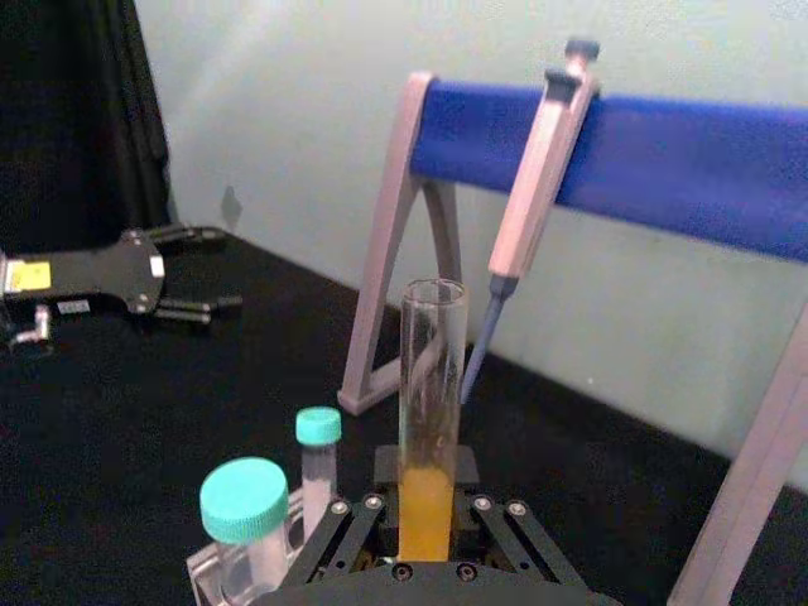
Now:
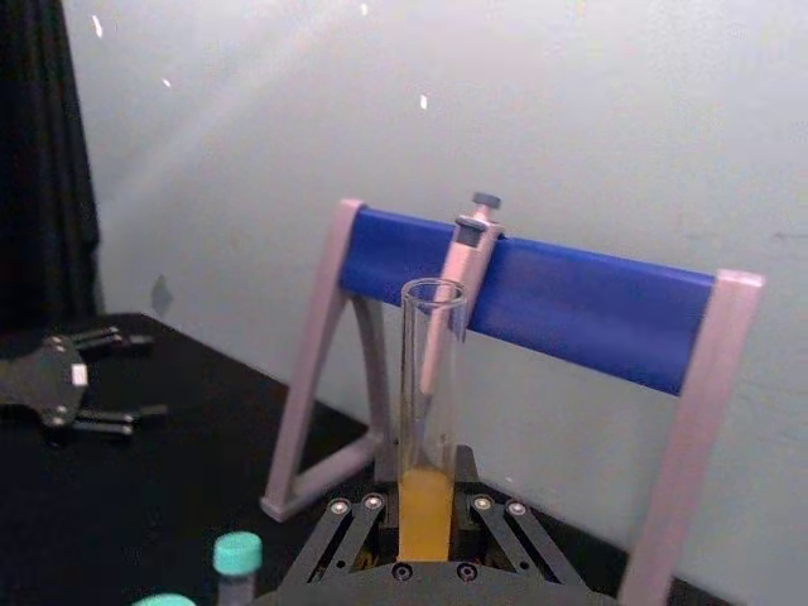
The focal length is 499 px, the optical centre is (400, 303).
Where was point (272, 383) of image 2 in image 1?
[340, 288]
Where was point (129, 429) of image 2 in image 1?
[207, 319]
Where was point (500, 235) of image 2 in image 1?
[596, 93]
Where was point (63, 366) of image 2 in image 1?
[142, 258]
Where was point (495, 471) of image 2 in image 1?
[575, 374]
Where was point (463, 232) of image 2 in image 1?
[554, 90]
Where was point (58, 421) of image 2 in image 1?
[141, 308]
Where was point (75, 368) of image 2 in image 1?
[153, 260]
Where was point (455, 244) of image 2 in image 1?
[544, 105]
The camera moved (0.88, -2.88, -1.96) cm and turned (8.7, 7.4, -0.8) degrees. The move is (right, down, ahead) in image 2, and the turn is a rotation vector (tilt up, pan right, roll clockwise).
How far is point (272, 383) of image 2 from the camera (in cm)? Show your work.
Same point in image 1: (340, 288)
Lens distortion: small
Without the rotation = (340, 288) rotated by (-8.7, -7.4, 0.8) degrees = (272, 363)
Disparity in y = 363 - 383 = -20 px
Pixels from centre = 363 - 303 = 60 px
Depth = (focal length * move down - pixels from centre * move ahead) / disparity = (499 * (-2.88) - 60 * (-1.96)) / (-20) = (-1437.12 - (-117.6)) / (-20) = -1319.52 / (-20) = 66.0 cm
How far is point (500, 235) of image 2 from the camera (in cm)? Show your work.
Same point in image 1: (596, 93)
Lens distortion: small
Without the rotation = (596, 93) rotated by (-8.7, -7.4, 0.8) degrees = (519, 186)
Disparity in y = 186 - 235 = -49 px
Pixels from centre = 186 - 303 = -117 px
Depth = (focal length * move down - pixels from centre * move ahead) / disparity = (499 * (-2.88) - (-117) * (-1.96)) / (-49) = (-1437.12 - 229.32) / (-49) = -1666.44 / (-49) = 34.0 cm
